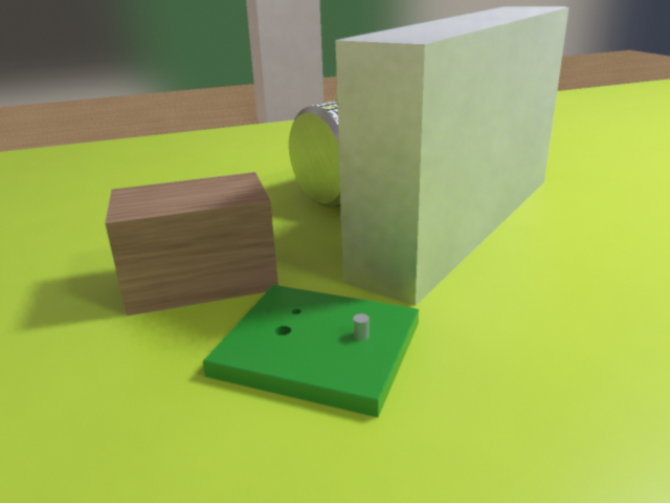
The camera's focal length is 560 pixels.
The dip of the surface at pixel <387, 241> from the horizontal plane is 90°.
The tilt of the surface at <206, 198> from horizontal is 0°.
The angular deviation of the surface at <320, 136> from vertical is 0°.
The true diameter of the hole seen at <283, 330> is 0.008m.
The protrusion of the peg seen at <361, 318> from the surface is 0.010m.
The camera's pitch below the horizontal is 27°.
